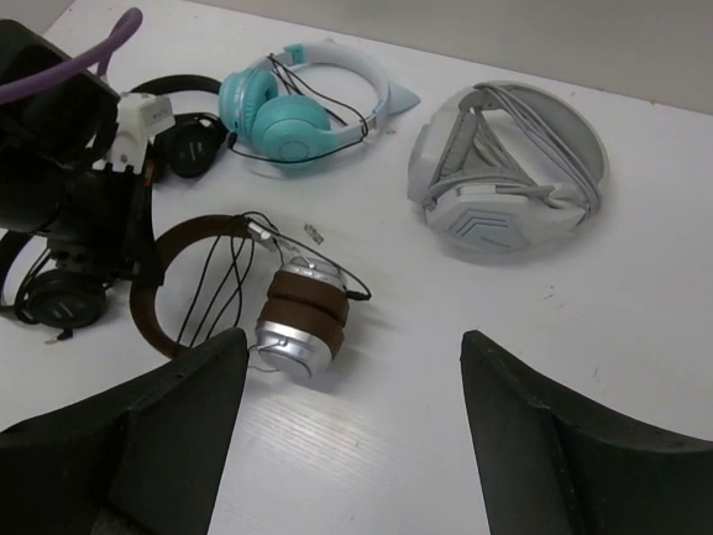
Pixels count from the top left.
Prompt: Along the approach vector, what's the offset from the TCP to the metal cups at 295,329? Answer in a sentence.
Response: In the gripper's forward direction, the gap from the tips to the metal cups at 295,329 measures 14.7 centimeters.

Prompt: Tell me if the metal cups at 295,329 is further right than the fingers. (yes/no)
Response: no

